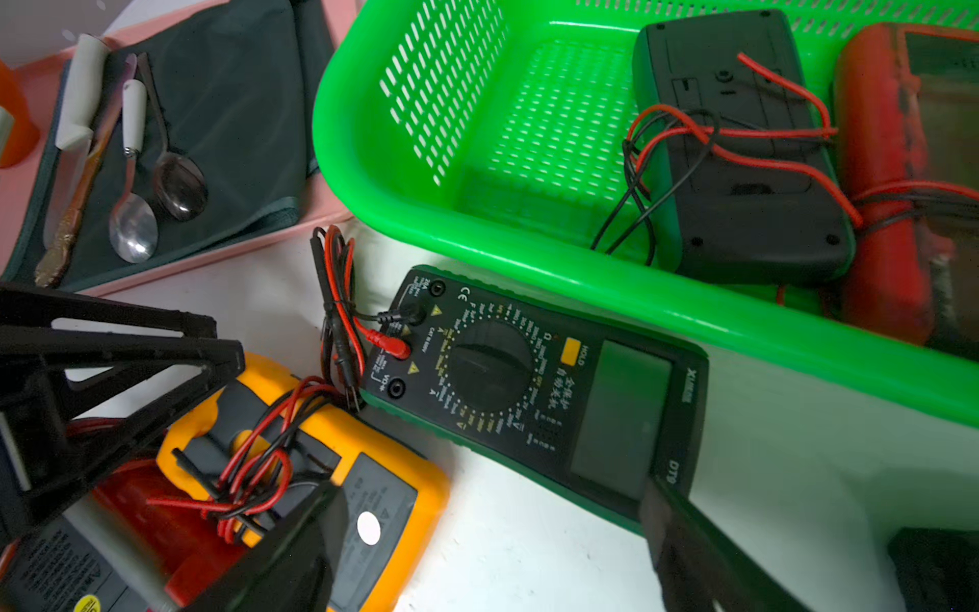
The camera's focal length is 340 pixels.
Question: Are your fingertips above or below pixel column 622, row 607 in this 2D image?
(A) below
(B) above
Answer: B

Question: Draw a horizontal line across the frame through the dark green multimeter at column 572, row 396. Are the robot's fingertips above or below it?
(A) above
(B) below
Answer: B

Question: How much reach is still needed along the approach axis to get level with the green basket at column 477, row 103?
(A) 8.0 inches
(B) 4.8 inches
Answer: A

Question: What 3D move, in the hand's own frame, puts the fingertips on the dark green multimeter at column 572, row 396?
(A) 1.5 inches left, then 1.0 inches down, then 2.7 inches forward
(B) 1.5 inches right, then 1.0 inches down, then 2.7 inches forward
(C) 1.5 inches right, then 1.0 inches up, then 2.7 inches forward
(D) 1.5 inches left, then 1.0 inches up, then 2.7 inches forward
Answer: B

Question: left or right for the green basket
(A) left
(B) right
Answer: A

